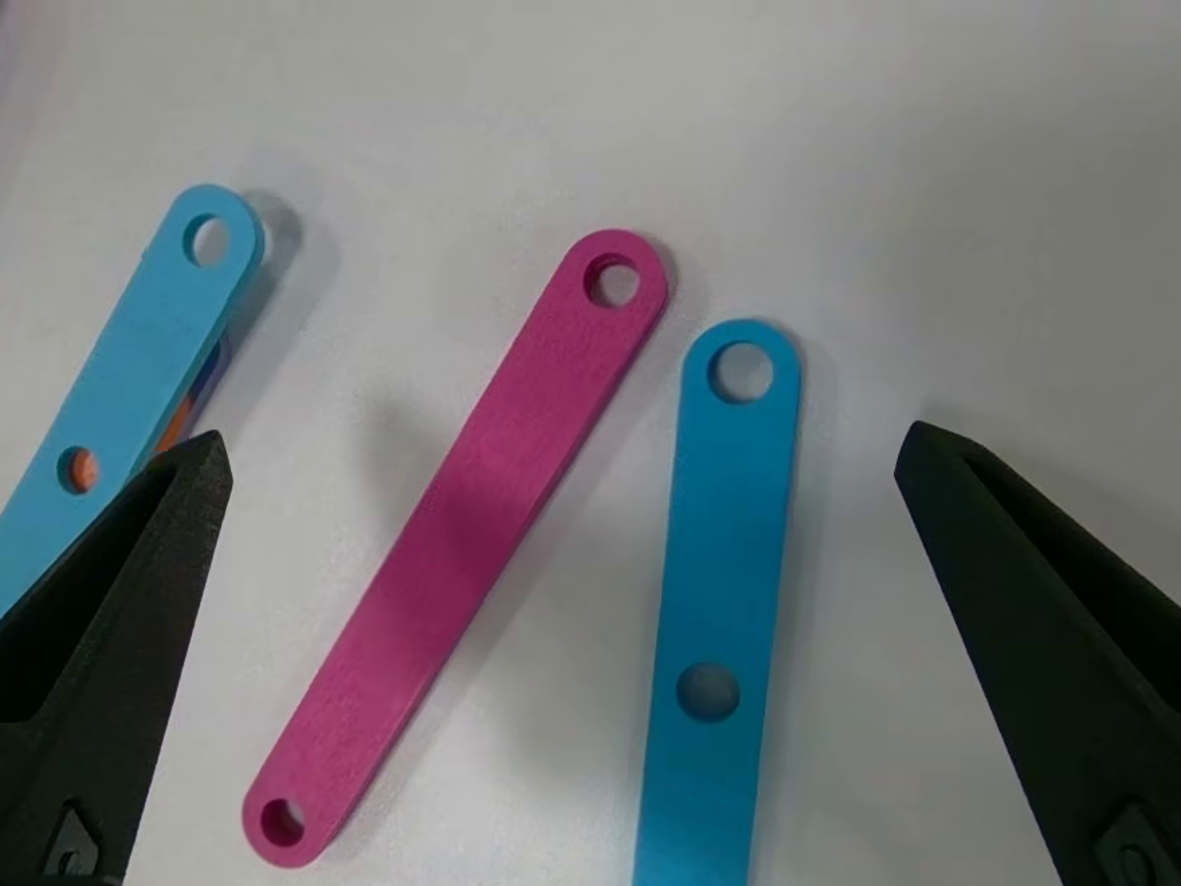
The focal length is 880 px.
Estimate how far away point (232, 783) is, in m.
0.168
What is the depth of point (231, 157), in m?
0.168
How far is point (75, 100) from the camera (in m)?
0.178
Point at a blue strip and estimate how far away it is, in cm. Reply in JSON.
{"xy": [732, 434], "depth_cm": 13.7}
